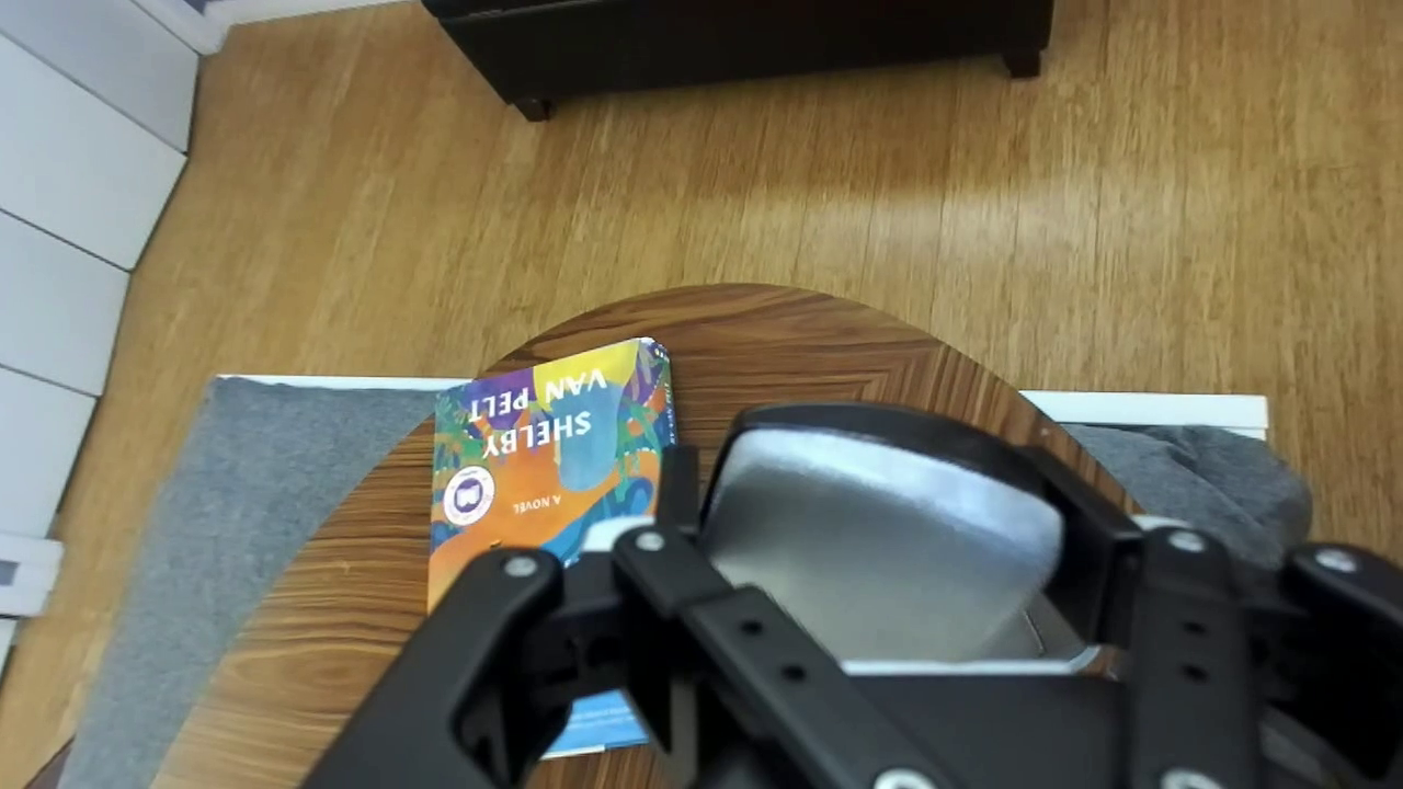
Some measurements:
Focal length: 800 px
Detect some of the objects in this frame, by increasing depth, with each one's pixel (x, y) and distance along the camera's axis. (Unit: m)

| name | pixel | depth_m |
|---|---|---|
| colorful paperback book | [540, 455] | 0.487 |
| gray fabric cushion | [259, 468] | 1.221 |
| white drawer cabinet | [43, 425] | 2.020 |
| white drawer cabinet | [60, 304] | 2.082 |
| white drawer cabinet | [76, 169] | 2.125 |
| white drawer cabinet | [123, 56] | 2.264 |

